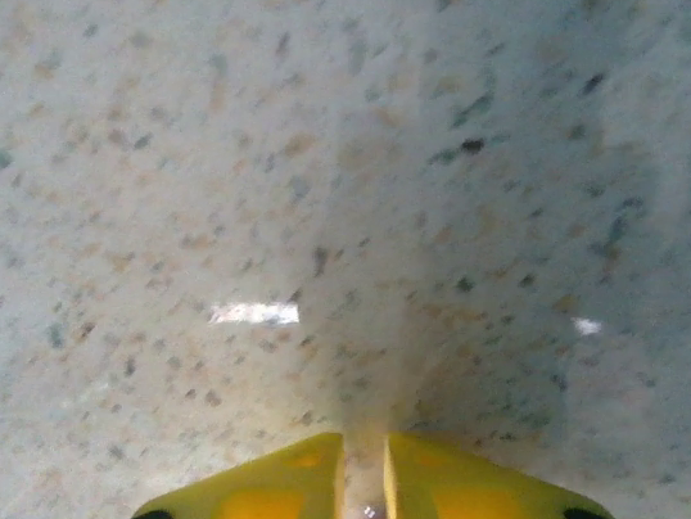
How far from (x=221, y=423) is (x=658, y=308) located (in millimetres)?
80

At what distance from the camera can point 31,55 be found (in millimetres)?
72

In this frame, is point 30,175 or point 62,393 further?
point 62,393

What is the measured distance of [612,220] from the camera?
0.06 m

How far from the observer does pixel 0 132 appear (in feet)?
0.26

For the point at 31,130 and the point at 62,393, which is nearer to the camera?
the point at 31,130

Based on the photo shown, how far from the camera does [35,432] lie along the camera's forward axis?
118 mm

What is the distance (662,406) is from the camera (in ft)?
0.24

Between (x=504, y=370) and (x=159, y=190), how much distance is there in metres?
0.06

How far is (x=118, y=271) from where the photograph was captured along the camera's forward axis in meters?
0.09

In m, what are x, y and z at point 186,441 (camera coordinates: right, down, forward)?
(-0.033, 0.038, 0.105)

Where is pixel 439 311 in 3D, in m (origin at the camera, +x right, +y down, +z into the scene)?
(0.014, 0.008, 0.076)

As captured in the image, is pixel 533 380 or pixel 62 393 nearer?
pixel 533 380

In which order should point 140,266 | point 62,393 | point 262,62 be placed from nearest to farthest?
point 262,62 → point 140,266 → point 62,393

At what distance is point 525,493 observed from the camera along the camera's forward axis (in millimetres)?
66

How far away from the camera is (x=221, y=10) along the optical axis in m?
0.06

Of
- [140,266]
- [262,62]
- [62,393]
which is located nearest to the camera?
[262,62]

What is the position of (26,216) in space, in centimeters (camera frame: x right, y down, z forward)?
(-5.5, -0.7, 8.7)

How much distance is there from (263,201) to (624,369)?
5.9 cm

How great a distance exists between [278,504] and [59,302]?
2.27 inches

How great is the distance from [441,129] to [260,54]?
0.03 metres

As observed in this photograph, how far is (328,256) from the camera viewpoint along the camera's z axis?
76mm

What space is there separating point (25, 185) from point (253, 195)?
0.133ft
